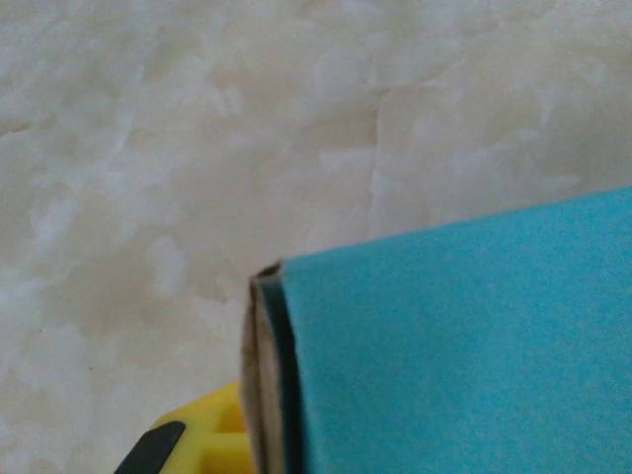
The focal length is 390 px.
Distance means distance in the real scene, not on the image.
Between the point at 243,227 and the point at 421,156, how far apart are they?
0.085 meters

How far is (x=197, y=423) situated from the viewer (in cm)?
6.4

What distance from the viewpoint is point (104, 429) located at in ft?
0.483

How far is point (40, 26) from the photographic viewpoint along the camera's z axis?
196 mm

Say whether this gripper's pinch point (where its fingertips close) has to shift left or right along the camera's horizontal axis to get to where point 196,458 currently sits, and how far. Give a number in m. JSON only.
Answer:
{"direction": "left", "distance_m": 0.017}

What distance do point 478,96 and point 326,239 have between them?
10.1 cm

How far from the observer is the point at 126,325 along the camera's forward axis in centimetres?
15.7

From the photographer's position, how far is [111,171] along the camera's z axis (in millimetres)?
175

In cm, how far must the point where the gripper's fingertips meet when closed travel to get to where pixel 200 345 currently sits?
7.6

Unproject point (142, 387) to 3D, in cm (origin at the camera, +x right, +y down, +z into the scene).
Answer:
(-6.5, 5.8, 15.1)

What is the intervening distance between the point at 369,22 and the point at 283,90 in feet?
0.190

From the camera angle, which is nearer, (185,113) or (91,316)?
(91,316)

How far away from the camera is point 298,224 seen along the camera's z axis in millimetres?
167

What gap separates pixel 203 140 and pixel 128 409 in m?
0.117

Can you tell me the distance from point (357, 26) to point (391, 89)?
0.040 meters

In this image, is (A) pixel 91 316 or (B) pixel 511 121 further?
(B) pixel 511 121

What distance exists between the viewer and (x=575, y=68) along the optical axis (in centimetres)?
18.5

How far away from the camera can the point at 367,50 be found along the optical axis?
190mm

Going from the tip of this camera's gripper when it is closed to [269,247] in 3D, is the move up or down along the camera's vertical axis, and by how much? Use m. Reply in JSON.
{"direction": "up", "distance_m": 0.031}

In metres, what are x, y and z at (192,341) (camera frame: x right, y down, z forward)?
(-0.047, 0.040, 0.155)

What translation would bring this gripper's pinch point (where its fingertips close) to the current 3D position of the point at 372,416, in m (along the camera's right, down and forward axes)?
(0.010, -0.003, -0.025)

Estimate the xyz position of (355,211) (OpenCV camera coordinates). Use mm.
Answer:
(20, -12, 168)

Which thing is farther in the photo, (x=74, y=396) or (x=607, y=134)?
(x=607, y=134)

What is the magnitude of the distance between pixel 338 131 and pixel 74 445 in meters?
0.167

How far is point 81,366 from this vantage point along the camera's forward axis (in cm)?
15.3
